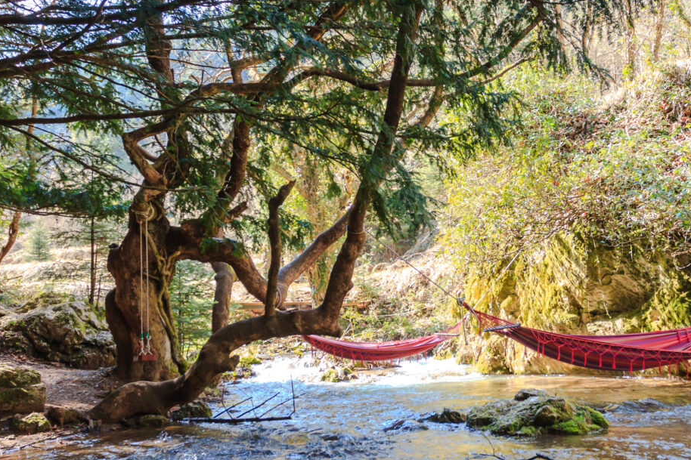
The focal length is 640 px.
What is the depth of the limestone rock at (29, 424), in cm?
453.5
